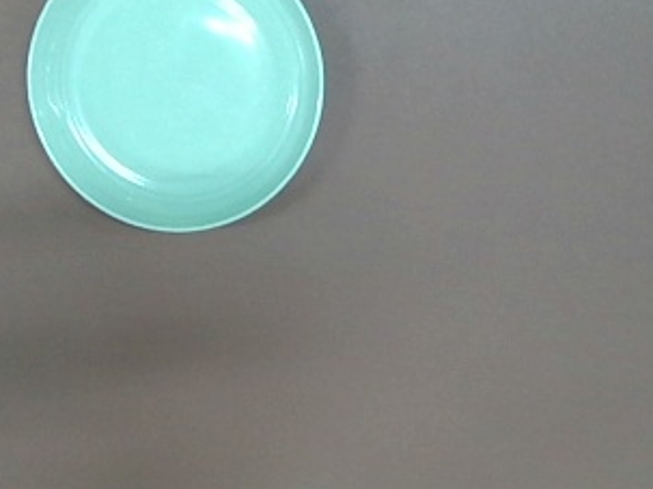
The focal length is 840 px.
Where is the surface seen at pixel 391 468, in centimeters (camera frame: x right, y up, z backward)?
(4.9, -17.3, -64.5)

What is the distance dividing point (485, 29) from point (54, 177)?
317mm

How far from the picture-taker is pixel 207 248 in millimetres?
601

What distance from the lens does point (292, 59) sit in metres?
0.567

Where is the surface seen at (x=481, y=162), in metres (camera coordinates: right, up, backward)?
(0.108, 0.057, -0.596)

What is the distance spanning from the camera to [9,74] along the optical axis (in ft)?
1.861

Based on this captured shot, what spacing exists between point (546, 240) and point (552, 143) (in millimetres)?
69

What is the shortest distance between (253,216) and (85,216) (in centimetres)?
12.1

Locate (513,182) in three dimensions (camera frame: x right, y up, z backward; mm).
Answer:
(131, 44, -600)

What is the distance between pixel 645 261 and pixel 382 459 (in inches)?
9.55

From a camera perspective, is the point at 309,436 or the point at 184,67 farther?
the point at 309,436

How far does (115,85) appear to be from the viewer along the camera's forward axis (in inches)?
22.42

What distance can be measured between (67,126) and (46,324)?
0.151 meters

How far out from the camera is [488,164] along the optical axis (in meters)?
0.597

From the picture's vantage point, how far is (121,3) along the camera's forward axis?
557 millimetres

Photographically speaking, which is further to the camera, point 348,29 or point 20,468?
point 20,468

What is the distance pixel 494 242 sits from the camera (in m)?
0.609

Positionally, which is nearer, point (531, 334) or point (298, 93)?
point (298, 93)

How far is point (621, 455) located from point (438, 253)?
8.52 inches

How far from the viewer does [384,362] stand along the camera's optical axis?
626 mm

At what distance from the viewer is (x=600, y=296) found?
2.040 ft
